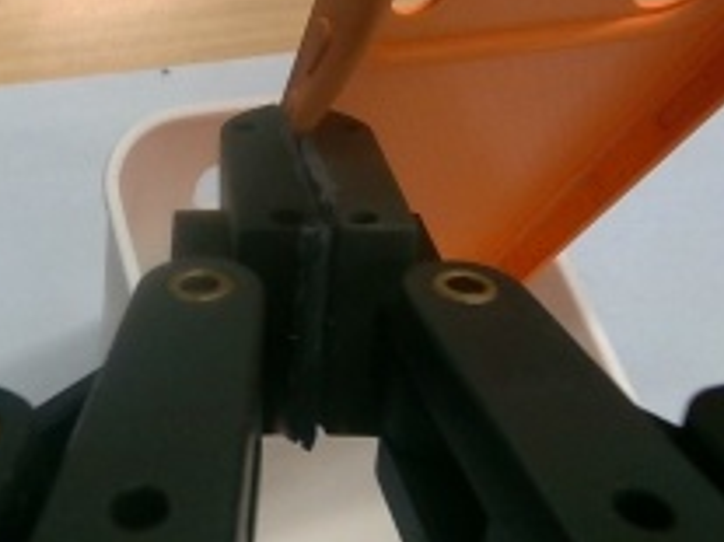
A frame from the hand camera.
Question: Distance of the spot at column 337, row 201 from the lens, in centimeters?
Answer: around 9.3 centimeters

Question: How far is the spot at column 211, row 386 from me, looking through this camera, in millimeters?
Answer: around 65 millimeters

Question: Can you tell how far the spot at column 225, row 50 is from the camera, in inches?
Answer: around 12.6 inches

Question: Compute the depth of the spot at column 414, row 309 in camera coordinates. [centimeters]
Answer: around 8.0 centimeters

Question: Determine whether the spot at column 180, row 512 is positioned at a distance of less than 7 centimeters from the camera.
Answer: yes

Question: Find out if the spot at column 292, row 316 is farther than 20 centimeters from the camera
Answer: no

